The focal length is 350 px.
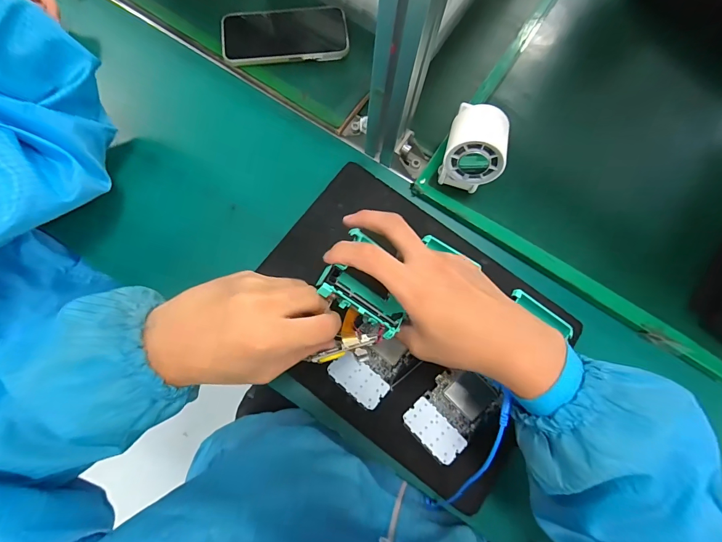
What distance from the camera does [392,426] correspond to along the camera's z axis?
0.381 m

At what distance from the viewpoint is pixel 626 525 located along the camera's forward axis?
0.226 meters

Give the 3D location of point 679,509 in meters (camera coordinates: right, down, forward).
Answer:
(0.196, 0.147, 0.216)

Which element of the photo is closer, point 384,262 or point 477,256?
point 384,262

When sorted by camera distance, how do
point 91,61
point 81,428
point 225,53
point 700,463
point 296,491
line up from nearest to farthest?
point 81,428, point 700,463, point 296,491, point 91,61, point 225,53

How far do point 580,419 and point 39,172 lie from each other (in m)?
0.480

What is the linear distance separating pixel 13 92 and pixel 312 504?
441 millimetres

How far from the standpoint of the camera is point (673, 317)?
45.6 centimetres

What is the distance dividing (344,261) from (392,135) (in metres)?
0.207

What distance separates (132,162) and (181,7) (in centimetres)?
24.1

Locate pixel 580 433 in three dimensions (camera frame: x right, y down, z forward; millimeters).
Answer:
(133, 98, 212)

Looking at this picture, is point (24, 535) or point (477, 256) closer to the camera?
point (24, 535)

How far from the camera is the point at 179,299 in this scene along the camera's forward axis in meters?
0.232

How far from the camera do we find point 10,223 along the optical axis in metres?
0.312

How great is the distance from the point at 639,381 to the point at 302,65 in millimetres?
502

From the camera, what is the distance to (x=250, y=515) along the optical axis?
256 millimetres

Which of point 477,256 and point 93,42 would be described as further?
point 93,42

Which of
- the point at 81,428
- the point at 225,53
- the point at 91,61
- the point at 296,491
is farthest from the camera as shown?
the point at 225,53

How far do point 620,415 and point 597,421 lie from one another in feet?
0.045

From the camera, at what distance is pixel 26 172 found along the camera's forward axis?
0.317m

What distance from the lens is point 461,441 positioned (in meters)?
0.370

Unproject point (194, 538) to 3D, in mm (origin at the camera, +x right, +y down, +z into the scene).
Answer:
(-106, 170, 223)

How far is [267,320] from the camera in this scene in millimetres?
209
